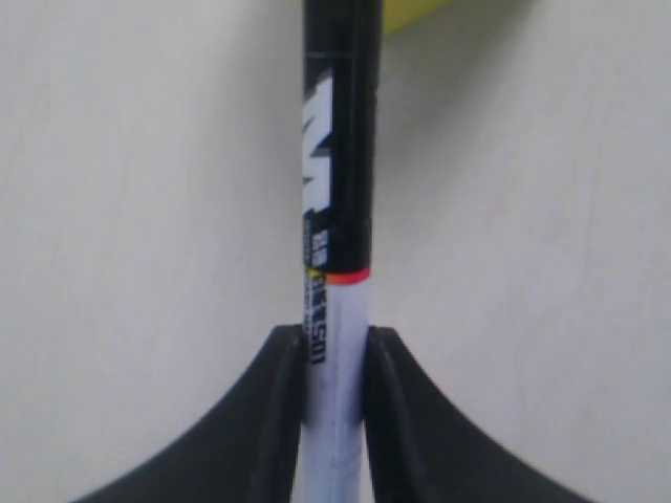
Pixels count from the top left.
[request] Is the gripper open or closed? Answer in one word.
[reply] Closed
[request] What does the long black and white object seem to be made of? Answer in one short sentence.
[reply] It seems to be made of plastic.
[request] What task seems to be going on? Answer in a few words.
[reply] Picking up or moving a marker
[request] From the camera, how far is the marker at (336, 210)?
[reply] approximately 9 centimeters
